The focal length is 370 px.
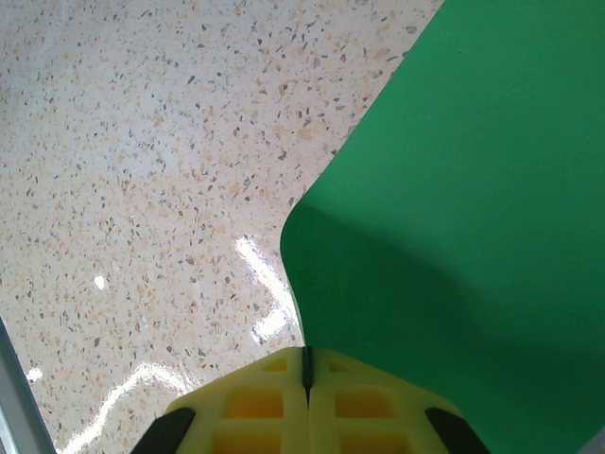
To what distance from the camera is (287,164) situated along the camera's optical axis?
135 mm

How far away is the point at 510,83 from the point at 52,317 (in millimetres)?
232

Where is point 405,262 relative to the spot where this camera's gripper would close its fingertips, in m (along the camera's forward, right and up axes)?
(0.021, 0.030, 0.025)

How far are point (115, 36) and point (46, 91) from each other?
0.06 meters

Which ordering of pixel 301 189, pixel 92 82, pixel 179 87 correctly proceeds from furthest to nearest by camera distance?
pixel 92 82 > pixel 179 87 > pixel 301 189

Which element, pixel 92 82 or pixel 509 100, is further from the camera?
pixel 92 82

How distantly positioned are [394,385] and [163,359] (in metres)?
0.12

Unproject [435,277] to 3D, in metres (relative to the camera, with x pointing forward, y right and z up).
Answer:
(0.110, 0.039, -0.014)

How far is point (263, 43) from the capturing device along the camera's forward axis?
0.14 m

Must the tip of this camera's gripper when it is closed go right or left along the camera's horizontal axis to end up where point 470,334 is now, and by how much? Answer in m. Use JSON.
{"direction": "right", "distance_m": 0.046}

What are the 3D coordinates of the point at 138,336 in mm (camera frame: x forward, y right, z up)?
(167, -75, -48)

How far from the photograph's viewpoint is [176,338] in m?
0.16

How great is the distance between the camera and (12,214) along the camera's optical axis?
0.718 feet

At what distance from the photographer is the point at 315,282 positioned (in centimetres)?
12.8

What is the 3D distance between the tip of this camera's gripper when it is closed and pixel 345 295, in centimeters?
3.5

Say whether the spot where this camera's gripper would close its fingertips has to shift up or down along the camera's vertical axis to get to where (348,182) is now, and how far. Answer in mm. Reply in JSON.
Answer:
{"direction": "up", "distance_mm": 51}

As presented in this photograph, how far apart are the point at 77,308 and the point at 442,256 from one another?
0.585 ft

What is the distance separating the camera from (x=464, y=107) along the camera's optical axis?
0.352 feet

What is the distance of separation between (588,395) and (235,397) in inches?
3.48

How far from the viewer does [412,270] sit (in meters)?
0.11

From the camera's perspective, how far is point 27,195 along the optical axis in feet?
0.70

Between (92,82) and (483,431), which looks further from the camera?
(92,82)

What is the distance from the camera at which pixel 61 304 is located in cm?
19.4

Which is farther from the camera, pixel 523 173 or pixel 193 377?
pixel 193 377

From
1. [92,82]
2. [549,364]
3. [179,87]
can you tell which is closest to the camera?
[549,364]

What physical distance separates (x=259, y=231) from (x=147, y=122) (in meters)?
0.08

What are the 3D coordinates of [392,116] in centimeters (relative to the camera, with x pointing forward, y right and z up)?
(11.7, 2.8, 3.6)
